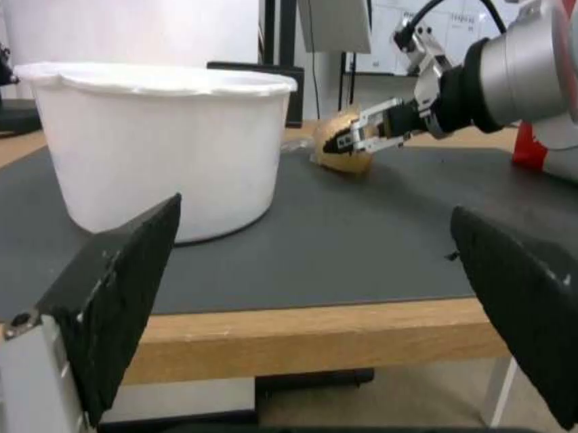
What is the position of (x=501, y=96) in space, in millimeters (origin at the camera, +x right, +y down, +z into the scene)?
(187, -79, 285)

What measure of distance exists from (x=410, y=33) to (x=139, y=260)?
1.152 ft

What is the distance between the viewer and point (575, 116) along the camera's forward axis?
0.27 meters

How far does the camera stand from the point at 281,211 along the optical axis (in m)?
0.32

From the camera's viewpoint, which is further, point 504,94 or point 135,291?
point 504,94

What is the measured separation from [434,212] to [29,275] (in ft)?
1.15

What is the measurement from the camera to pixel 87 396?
0.240 feet

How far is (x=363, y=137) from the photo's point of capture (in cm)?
39.2

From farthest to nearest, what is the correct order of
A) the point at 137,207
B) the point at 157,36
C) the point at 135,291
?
1. the point at 157,36
2. the point at 137,207
3. the point at 135,291

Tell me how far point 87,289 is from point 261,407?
1178 millimetres

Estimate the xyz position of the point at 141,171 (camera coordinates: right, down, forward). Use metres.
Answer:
(-0.101, -0.023, 0.224)

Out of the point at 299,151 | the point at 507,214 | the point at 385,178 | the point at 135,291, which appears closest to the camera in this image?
the point at 135,291

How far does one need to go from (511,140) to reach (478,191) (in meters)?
0.41

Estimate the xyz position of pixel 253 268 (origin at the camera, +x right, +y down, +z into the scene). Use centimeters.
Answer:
(-2.6, 2.8, 24.1)

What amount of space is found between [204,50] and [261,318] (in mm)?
656

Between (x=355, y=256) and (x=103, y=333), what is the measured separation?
0.690 feet

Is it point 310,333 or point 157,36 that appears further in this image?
point 157,36

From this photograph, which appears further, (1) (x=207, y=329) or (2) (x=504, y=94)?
(2) (x=504, y=94)

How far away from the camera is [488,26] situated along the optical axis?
2.77 metres

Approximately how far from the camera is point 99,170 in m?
0.23

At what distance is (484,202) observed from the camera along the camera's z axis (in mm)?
376

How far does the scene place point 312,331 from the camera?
198mm

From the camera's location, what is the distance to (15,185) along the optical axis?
33.6 cm
